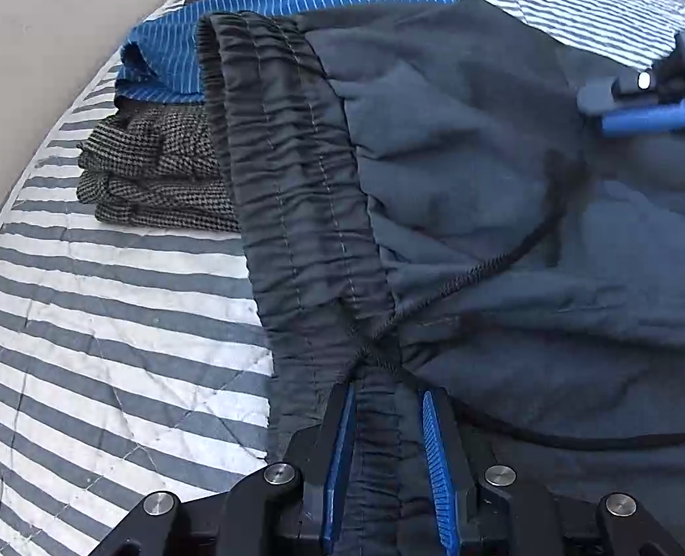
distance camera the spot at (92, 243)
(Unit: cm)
The camera is 22.1 centimetres from the spot at (92, 243).
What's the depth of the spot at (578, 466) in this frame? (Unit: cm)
Estimated at 12.4 centimetres.
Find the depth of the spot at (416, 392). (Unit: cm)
Looks like 13.9 centimetres.
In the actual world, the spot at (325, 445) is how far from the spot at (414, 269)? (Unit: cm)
Roughly 7.6 centimetres.
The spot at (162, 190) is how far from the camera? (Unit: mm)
Depth: 202 millimetres.
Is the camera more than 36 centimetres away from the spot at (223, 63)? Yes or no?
no
